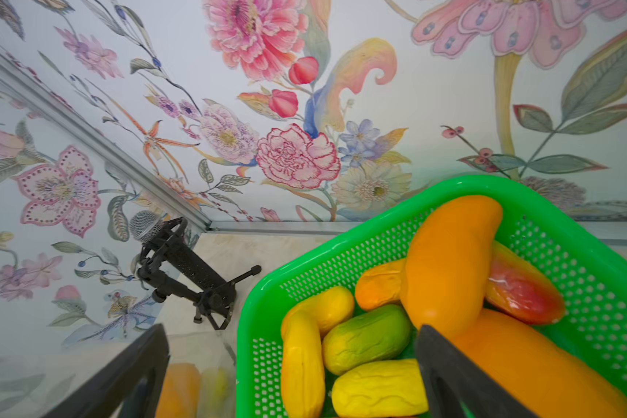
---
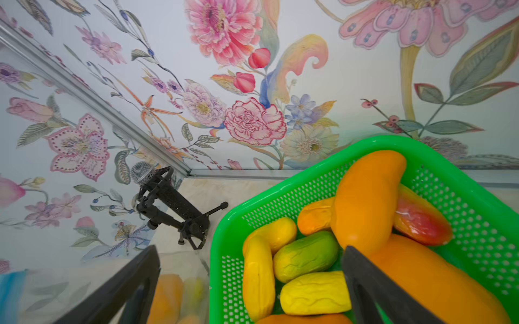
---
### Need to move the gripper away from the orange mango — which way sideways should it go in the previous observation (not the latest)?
left

